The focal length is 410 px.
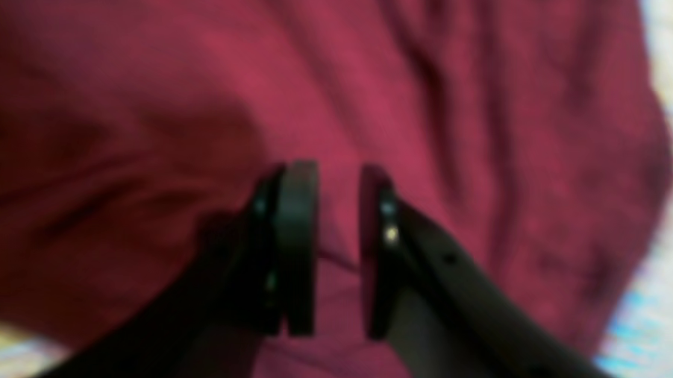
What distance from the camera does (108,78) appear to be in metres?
0.15

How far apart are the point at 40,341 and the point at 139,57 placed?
11.6cm

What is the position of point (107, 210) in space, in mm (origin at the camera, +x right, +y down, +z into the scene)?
(-88, 8, 156)

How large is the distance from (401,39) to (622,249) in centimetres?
18.7

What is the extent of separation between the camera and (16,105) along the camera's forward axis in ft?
0.46

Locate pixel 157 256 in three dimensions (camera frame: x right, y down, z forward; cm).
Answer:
(-7.2, 2.8, 16.2)

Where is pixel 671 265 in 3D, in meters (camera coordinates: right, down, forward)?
(0.216, 0.049, 0.262)

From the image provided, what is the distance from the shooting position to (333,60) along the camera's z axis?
174 millimetres

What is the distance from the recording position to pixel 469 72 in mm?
196

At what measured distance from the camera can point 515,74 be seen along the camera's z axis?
204mm

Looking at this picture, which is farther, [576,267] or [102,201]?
[576,267]

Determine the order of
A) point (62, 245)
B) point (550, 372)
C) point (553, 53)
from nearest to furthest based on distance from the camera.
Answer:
point (550, 372), point (62, 245), point (553, 53)

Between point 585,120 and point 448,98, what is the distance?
0.09m

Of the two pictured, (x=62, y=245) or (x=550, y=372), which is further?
(x=62, y=245)

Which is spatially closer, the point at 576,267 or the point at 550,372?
the point at 550,372

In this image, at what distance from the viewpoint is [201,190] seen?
166 mm

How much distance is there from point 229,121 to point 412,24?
89mm

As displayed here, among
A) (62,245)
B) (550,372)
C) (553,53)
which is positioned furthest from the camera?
(553,53)

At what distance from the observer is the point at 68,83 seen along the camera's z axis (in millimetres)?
146

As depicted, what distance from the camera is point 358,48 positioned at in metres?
0.18

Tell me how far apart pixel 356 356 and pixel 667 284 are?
21.8 centimetres

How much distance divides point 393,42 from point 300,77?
45 millimetres

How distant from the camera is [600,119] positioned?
226 millimetres
